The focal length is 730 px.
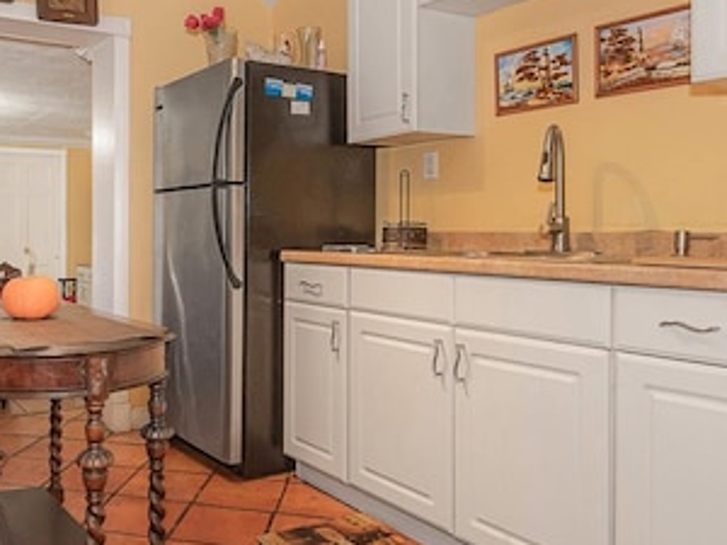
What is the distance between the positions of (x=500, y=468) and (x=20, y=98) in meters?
5.79

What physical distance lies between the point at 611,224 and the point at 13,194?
7874 millimetres

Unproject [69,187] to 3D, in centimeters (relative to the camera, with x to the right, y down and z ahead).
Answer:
(-382, -110, 893)

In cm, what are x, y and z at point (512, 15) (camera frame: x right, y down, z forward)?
(55, -99, 291)

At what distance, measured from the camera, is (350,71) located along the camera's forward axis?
3167 millimetres

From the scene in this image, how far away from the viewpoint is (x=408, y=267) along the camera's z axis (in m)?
2.45

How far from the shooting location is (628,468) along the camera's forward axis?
1.88m

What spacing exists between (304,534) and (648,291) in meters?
1.38

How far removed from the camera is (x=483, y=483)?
2.22m

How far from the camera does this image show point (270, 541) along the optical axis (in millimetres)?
2453

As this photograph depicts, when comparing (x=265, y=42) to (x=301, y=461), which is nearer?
(x=301, y=461)

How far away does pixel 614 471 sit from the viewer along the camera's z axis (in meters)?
1.91

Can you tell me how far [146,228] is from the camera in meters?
3.61

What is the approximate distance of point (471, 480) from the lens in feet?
7.40

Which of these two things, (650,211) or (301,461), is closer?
(650,211)

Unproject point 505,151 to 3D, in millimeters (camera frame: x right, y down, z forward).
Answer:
(523, -476, 2973)

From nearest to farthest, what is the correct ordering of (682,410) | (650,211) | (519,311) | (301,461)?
(682,410) → (519,311) → (650,211) → (301,461)

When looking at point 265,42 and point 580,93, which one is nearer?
point 580,93

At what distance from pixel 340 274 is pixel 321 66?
115 centimetres

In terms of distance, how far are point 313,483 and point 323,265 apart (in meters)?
0.90

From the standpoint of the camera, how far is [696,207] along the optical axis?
2416 millimetres

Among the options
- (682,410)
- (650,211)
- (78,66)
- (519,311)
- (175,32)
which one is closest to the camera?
(682,410)

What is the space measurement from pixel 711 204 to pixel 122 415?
2.72 m
